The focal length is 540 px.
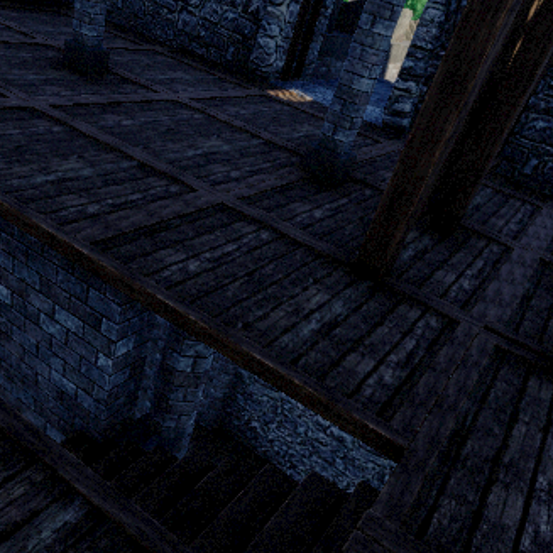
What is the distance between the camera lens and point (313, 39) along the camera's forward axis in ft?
47.0

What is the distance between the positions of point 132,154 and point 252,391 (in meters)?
10.7

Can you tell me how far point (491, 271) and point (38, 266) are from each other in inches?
195

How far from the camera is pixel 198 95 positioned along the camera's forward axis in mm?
10138

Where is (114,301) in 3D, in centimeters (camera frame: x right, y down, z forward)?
(-133, 22, 431)

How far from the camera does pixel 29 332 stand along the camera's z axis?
5005mm

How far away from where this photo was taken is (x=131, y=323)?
4533 millimetres

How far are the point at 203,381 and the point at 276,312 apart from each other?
52.9 inches

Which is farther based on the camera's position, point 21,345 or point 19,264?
point 21,345

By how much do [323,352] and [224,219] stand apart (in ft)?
7.21

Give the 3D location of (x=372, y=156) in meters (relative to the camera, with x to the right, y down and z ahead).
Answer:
(1.55, -1.91, 9.81)

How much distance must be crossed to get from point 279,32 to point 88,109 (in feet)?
21.2

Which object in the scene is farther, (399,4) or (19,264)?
(399,4)

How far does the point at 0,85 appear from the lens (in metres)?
7.35

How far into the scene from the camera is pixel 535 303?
6.13 meters

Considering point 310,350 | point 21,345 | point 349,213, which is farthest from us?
point 349,213

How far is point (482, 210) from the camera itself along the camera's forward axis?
8.89m

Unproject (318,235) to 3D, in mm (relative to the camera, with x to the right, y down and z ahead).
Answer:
(419, -384, 6026)

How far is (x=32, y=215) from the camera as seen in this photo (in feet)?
14.6

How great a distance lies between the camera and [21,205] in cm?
455

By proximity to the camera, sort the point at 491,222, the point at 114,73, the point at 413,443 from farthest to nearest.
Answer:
the point at 114,73 → the point at 491,222 → the point at 413,443

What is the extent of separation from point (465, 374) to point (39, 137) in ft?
16.7

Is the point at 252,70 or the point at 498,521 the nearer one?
the point at 498,521
